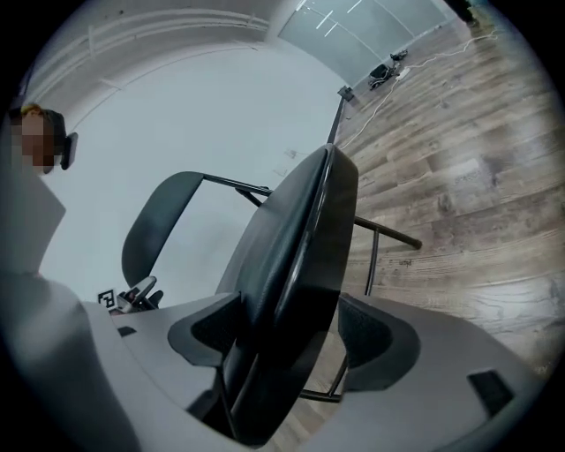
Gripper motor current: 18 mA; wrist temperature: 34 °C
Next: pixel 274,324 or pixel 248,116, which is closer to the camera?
Pixel 274,324.
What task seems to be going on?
The gripper seems to be grasping or moving a chair by its seat.
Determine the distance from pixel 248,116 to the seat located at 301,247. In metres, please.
1.216 m.
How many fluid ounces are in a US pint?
16 fluid ounces.
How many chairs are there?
There is one chair.
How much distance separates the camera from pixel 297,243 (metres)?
0.089 m.
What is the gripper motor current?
The gripper motor current is 18 mA.
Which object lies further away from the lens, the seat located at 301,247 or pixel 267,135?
Pixel 267,135.
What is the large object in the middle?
A black folding chair.
